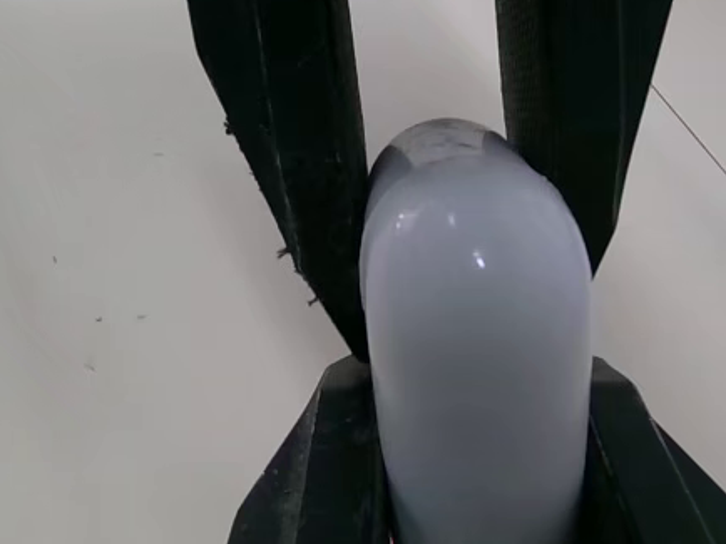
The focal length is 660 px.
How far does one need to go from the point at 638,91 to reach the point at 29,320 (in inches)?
6.14

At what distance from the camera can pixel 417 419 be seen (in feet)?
0.202

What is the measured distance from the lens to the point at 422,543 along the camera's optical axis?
0.064 meters

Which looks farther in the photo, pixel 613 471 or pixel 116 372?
pixel 116 372

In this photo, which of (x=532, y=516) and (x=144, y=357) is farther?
(x=144, y=357)

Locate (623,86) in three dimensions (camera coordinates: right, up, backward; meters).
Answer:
(0.029, 0.021, -0.071)

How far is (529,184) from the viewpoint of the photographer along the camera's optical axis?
62 millimetres

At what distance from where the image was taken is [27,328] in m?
0.170

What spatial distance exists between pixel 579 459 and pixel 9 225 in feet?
0.568

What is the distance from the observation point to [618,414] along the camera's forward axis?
67 millimetres

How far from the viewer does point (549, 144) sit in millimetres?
73

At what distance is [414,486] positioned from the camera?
6.3cm

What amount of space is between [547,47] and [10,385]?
0.488ft

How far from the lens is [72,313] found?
173 mm

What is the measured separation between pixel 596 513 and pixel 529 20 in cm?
5.2

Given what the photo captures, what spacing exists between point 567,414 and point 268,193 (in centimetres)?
4.0

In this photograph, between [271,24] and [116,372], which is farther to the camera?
[116,372]

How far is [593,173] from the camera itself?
0.074 m

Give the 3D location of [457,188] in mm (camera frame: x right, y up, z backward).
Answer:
(9, 8, -62)

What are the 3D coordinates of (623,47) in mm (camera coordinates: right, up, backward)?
(28, 25, -70)
